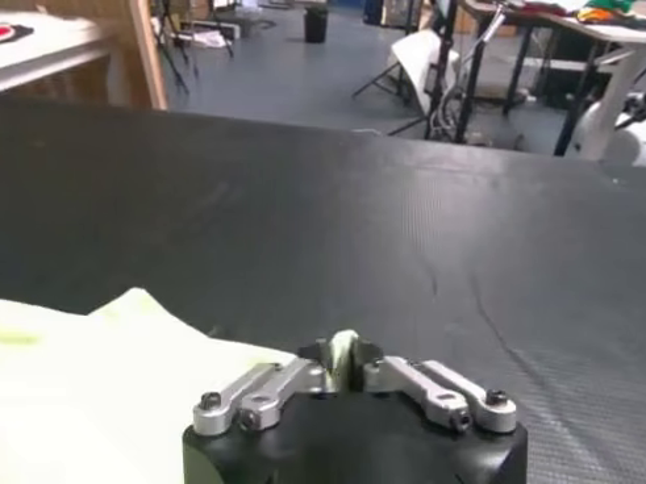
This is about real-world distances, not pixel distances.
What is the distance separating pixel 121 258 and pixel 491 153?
1.253ft

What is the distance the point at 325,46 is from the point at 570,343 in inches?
192.88

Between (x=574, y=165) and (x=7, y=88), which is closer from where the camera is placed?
(x=574, y=165)

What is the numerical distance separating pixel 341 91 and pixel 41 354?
11.178 feet

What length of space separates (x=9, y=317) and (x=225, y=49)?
4672mm

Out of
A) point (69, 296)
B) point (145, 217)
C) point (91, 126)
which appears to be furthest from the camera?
point (91, 126)

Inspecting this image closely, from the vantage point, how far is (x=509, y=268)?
308 mm

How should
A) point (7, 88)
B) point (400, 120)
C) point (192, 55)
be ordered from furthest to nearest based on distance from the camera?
point (192, 55), point (400, 120), point (7, 88)

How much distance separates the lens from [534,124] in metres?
2.928

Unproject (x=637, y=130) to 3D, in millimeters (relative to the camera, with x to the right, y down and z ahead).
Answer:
(1623, -573, 2247)

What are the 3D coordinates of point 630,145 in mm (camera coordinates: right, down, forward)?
(1604, -503, 2266)

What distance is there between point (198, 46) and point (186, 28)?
1.436ft

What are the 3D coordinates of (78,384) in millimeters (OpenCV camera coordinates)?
(-119, 69, 206)

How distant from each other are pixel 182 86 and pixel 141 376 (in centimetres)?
354.9

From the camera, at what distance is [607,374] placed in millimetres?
235

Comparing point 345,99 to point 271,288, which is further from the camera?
point 345,99

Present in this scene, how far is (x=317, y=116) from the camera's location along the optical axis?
9.602 feet

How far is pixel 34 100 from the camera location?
1.798 ft

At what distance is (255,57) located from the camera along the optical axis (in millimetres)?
4188

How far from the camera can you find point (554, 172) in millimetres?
438

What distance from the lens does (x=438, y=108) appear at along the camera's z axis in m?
2.124

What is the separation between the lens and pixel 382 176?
41.4 centimetres

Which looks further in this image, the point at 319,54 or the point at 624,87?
the point at 319,54
